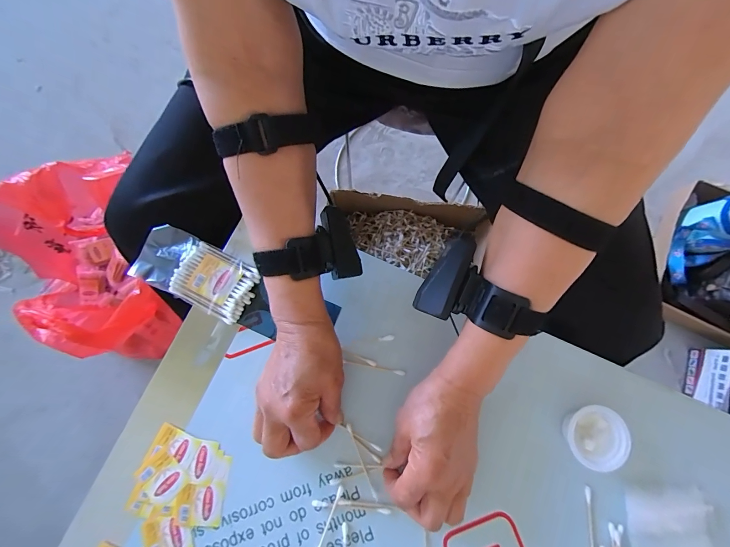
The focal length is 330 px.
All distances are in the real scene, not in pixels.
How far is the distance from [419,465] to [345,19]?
31.9cm

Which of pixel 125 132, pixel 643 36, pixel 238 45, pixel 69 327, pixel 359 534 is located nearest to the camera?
pixel 643 36

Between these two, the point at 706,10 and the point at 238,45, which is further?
the point at 238,45

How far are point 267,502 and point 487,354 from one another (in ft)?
0.82

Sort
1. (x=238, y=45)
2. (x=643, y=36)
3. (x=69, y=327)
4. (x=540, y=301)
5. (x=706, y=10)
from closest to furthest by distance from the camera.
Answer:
(x=706, y=10) → (x=643, y=36) → (x=238, y=45) → (x=540, y=301) → (x=69, y=327)

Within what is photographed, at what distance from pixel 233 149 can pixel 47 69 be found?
1.16 metres

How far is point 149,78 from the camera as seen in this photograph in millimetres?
971

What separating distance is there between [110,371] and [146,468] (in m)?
0.64

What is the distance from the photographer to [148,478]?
1.063 ft

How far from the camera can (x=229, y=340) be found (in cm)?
35.1

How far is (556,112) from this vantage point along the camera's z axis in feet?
0.76

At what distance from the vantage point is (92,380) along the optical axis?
80.6 centimetres

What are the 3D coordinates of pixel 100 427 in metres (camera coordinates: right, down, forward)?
(-0.600, 0.349, 0.758)

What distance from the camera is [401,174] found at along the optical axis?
883 millimetres

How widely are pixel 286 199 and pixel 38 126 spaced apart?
3.446ft

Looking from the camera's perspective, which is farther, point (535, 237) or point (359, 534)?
point (359, 534)

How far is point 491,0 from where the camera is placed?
17.8 centimetres

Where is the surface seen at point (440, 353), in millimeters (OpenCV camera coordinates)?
(78, 81, 343)

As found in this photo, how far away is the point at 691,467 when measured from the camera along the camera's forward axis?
1.115 feet

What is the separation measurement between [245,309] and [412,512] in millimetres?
245

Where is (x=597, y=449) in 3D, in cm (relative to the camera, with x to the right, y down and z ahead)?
(21.0, 15.9, 30.3)

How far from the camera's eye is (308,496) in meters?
0.32

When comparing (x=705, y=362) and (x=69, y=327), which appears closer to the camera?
(x=69, y=327)
